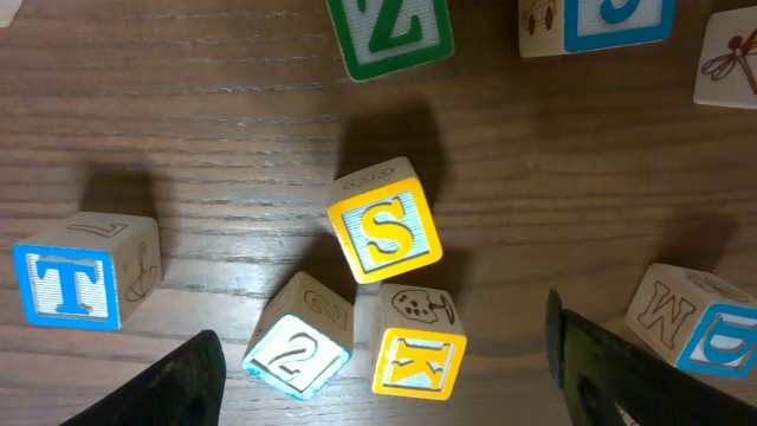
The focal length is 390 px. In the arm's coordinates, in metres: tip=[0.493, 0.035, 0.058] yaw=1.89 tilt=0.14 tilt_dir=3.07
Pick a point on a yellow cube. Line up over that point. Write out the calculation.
Yellow cube: pixel (380, 212)
Going straight down, the gripper lands at: (369, 286)
Offset right in the picture: about 0.003 m
Offset up in the picture: about 0.025 m
Picture right, in the arm's axes = (cos(yaw), sin(yaw)) = (cos(1.89), sin(1.89)) = (-0.314, 0.949)
Picture up, in the arm's axes = (-sin(yaw), cos(yaw)) = (-0.949, -0.314)
Move = offset right * picture right + offset up * picture up = 0.003 * (-0.314, 0.949) + 0.025 * (-0.949, -0.314) = (-0.025, -0.005) m
New position = tip + move = (0.493, 0.035) + (-0.025, -0.005) = (0.468, 0.030) m
Length of the move = sqrt((-0.025)^2 + (-0.005)^2) = 0.025 m
Already lined up (within 0.02 m)? 0.025 >= 0.02, so no
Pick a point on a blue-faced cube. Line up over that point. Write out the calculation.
Blue-faced cube: pixel (565, 25)
Going straight down, the gripper lands at: (369, 286)
Offset right in the picture: about 0.052 m
Offset up in the picture: about 0.079 m
Picture right, in the arm's axes = (cos(yaw), sin(yaw)) = (cos(1.89), sin(1.89)) = (-0.314, 0.949)
Picture up, in the arm's axes = (-sin(yaw), cos(yaw)) = (-0.949, -0.314)
Move = offset right * picture right + offset up * picture up = 0.052 * (-0.314, 0.949) + 0.079 * (-0.949, -0.314) = (-0.091, 0.025) m
New position = tip + move = (0.493, 0.035) + (-0.091, 0.025) = (0.402, 0.060) m
Length of the move = sqrt((-0.091)^2 + 0.025^2) = 0.094 m
Already lined up (within 0.02 m)? 0.094 >= 0.02, so no
